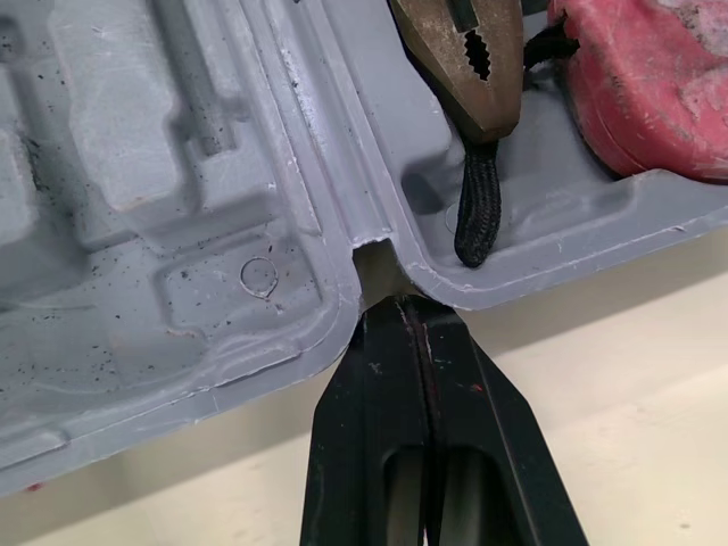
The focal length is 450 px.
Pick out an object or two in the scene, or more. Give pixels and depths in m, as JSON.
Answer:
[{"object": "pink tape measure", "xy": [648, 81], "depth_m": 0.089}]

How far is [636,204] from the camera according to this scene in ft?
0.296

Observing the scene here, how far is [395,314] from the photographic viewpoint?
8.6cm

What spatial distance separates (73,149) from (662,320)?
0.445 ft

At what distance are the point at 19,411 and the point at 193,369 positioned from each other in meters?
0.035

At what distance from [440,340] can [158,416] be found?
0.052m

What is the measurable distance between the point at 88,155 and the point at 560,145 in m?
0.101

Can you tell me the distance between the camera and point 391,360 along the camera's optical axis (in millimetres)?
72

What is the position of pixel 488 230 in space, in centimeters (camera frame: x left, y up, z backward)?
(-2.5, 0.9, -9.0)

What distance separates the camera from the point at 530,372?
10.0 centimetres

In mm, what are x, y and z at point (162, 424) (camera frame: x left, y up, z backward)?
(37, -27, -80)

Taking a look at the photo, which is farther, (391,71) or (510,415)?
(391,71)

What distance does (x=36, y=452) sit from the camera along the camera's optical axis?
7.9 centimetres

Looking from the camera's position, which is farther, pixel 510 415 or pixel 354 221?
pixel 354 221

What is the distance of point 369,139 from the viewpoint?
0.290 feet

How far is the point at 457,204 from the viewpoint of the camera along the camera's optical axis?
96 mm

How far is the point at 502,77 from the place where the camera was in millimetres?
91
